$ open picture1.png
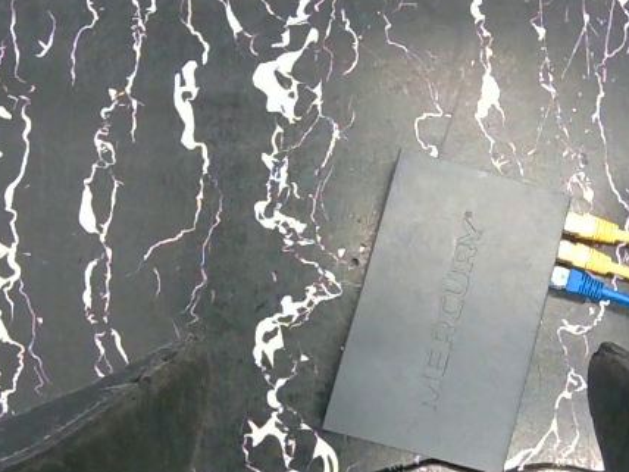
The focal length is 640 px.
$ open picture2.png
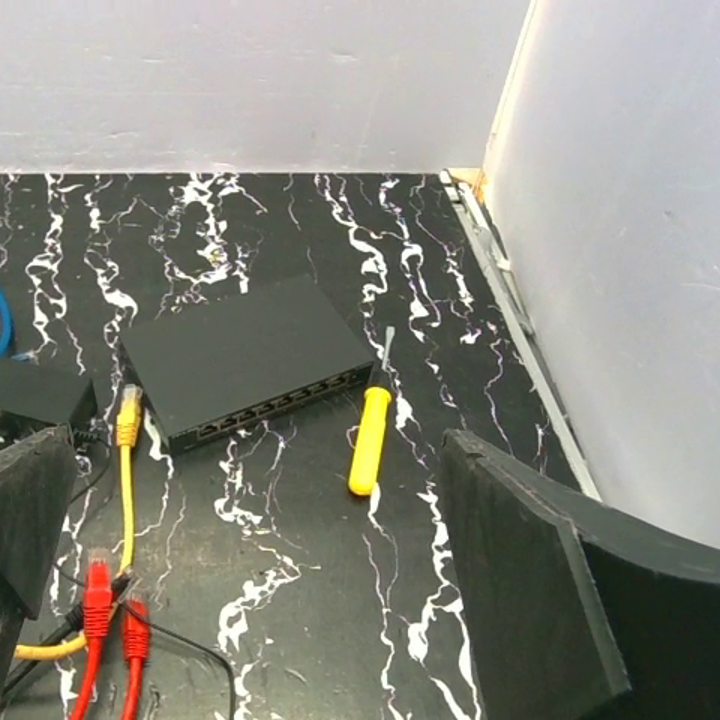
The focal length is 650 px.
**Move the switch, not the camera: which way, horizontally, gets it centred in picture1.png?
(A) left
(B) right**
(A)

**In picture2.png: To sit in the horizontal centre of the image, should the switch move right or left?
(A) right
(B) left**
(A)

